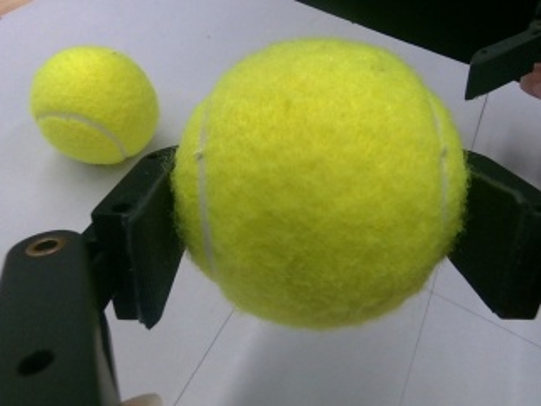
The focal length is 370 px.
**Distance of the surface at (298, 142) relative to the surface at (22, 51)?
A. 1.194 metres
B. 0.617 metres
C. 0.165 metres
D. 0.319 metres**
D

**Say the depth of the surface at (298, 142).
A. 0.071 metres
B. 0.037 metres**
A

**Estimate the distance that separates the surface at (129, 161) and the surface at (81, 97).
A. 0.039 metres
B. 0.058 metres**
B

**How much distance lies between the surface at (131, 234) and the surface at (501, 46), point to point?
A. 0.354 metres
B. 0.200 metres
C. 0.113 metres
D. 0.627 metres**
B

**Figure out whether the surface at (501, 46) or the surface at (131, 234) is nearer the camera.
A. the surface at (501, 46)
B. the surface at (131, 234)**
B

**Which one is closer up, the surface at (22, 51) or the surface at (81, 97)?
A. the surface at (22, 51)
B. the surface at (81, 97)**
B

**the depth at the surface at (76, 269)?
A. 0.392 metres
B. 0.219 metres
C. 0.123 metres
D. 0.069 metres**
D

